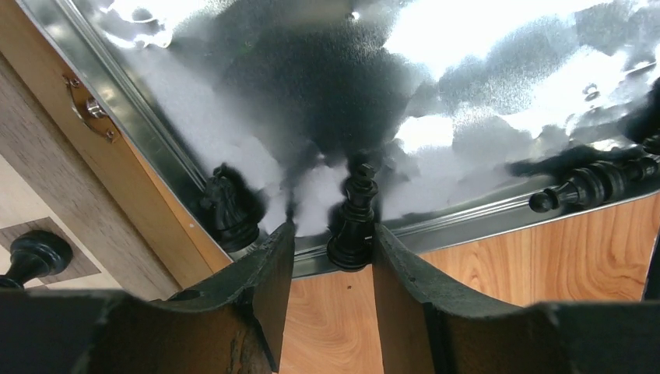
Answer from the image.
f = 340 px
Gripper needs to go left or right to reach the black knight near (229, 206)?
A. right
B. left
B
